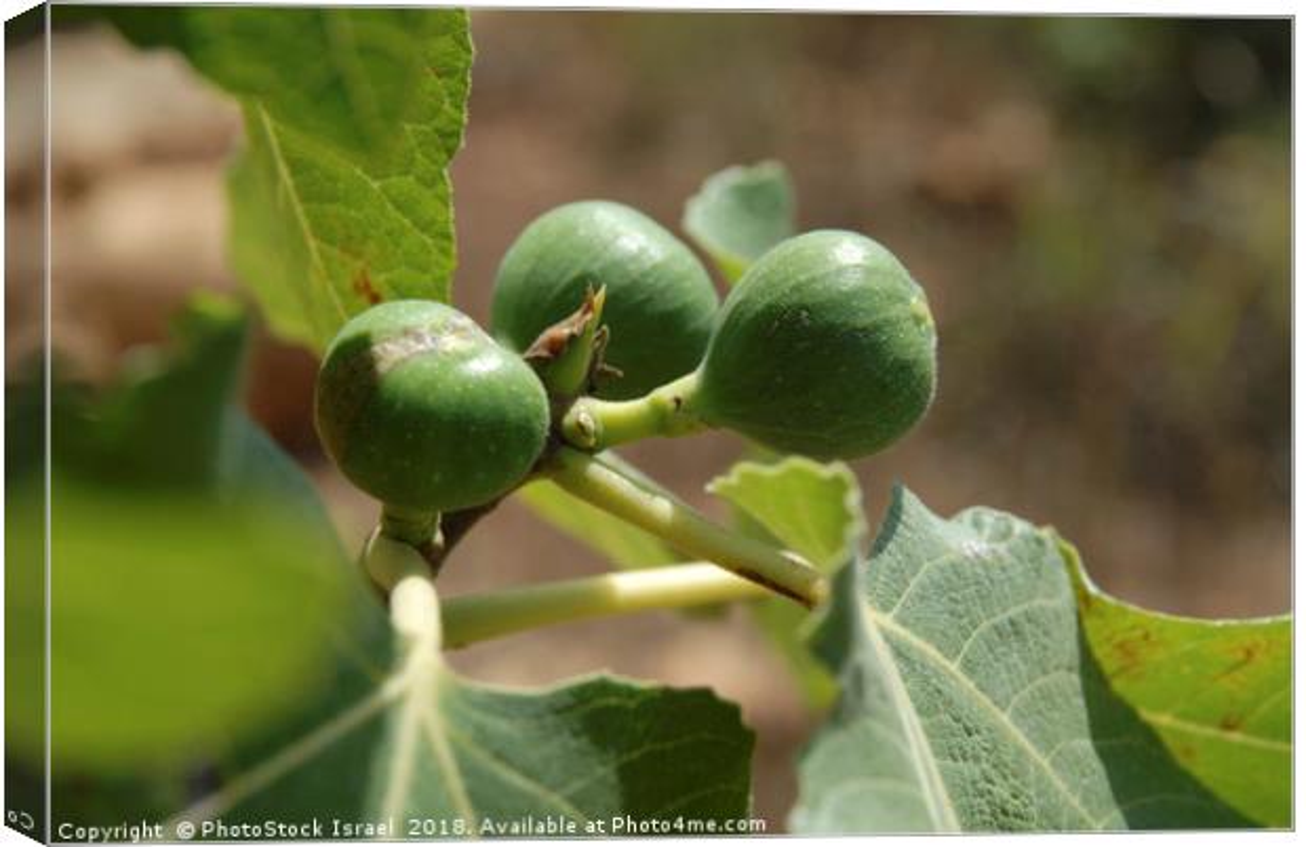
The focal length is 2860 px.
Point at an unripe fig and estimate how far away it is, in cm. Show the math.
Position in the image: (820, 350)
Endpoints: (700, 416), (923, 293)
Apparent size = sqrt((923 - 700)**2 + (416 - 293)**2) = 255 px
Actual size ~ 3.1 cm
Depth = focal length * actual size / apparent size = 2860 * 3.1 / 255 = 34.8 cm
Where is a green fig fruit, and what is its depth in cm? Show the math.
Position in the image: (428, 407)
Endpoints: (323, 359), (536, 458)
Apparent size = sqrt((536 - 323)**2 + (458 - 359)**2) = 235 px
Actual size ~ 2.7 cm
Depth = focal length * actual size / apparent size = 2860 * 2.7 / 235 = 32.9 cm
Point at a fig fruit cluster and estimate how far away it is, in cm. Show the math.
Position in the image: (662, 344)
Endpoints: (317, 399), (927, 319)
Apparent size = sqrt((927 - 317)**2 + (399 - 319)**2) = 615 px
Actual size ~ 7.5 cm
Depth = focal length * actual size / apparent size = 2860 * 7.5 / 615 = 34.9 cm
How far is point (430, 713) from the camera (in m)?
0.33
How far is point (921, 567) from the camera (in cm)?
35.9
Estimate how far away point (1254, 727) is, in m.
0.40
